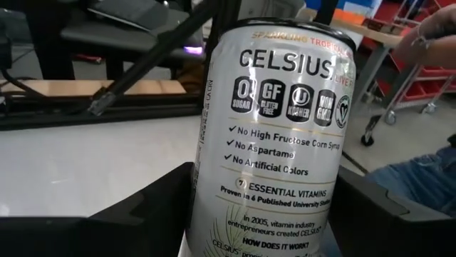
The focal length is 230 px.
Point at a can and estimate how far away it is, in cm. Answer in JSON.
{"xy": [281, 85], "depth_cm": 6.9}
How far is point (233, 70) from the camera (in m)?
0.074
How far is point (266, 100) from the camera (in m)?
0.069
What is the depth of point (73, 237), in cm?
3.6
